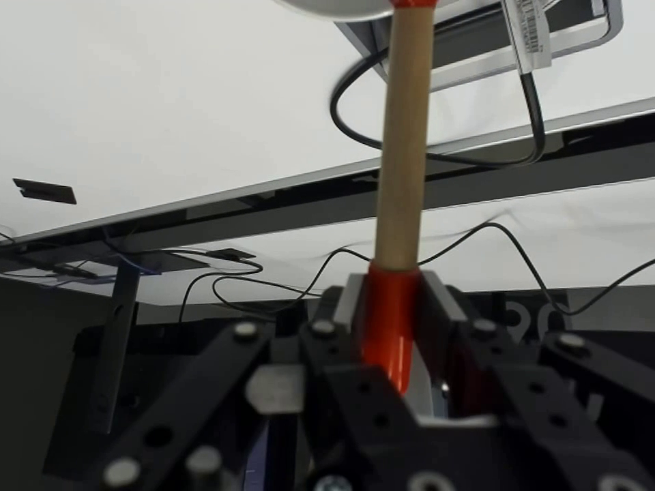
<question>Say the depth of the point at (132,213). Measure in millimeters.</question>
<answer>783 millimetres</answer>
<question>Tell me how far into the scene the point at (543,431) sits, measured from the camera. Measure in millimeters.</question>
<answer>88 millimetres</answer>
<question>How far off is the point at (284,138) from whoever took this picture, in millimeters?</question>
<answer>524 millimetres</answer>
<question>between the point at (239,209) and the point at (135,251) which is further from camera</question>
<answer>the point at (135,251)</answer>
<question>farther from camera: the point at (239,28) or the point at (529,103)?</question>
<answer>the point at (239,28)</answer>
<question>Estimate the real-world distance between the point at (239,209) and the point at (239,28). Measure in millimeters.</question>
<answer>508 millimetres</answer>
